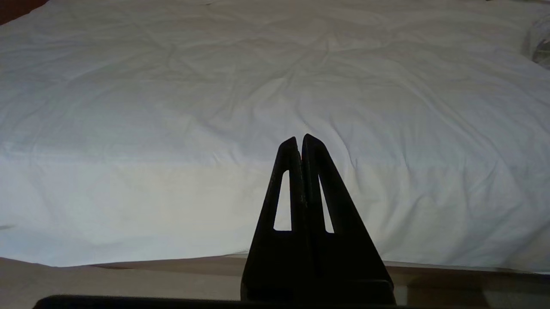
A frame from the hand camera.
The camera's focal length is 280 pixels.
the surface at (189, 172) depth (from camera) (cm): 39.7
farthest of the surface at (419, 67) and the surface at (264, 24): surface at (264, 24)
camera depth of the surface at (73, 37) (cm): 62.2
3D dist the surface at (73, 37) to the surface at (206, 176) (cm): 51.6
range to the surface at (206, 176) (cm): 39.8
the surface at (159, 240) distance from lens (cm): 48.7
